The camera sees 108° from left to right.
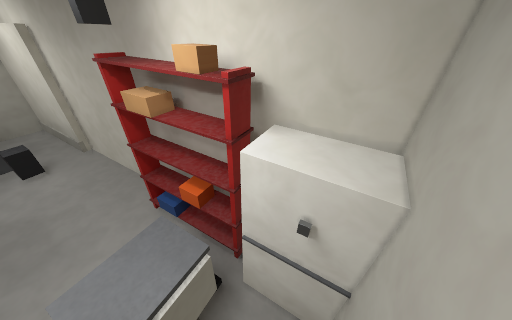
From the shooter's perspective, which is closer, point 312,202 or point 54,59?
point 312,202

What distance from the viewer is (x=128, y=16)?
2067mm

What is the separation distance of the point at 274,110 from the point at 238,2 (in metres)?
0.853

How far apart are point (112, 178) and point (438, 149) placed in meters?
4.883

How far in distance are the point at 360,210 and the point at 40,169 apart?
586.0cm

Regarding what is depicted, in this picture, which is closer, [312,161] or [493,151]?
[493,151]

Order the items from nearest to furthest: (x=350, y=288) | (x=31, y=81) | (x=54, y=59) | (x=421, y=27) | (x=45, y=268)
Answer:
(x=421, y=27) → (x=350, y=288) → (x=45, y=268) → (x=54, y=59) → (x=31, y=81)

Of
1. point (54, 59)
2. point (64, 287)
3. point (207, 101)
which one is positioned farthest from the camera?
point (54, 59)

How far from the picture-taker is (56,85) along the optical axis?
3.936 m

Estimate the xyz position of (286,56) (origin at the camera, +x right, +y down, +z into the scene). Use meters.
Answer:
(0.233, -0.792, 1.449)

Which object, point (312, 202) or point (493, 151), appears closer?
point (493, 151)

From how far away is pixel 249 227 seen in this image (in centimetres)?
169.4

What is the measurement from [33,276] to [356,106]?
4057 millimetres

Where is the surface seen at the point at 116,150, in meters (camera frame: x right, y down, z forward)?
(-2.997, -0.204, 4.069)

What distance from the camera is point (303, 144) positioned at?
140.1 cm

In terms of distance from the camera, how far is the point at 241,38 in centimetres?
155.8

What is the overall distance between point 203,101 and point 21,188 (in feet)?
14.196

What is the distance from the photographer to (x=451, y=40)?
3.284 feet

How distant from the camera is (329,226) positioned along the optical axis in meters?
1.212

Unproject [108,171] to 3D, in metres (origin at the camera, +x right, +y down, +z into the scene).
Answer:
(-3.192, 0.249, 4.098)

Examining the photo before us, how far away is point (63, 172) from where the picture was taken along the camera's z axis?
4.031 meters

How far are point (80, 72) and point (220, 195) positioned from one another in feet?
10.664

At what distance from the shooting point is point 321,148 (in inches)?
53.50
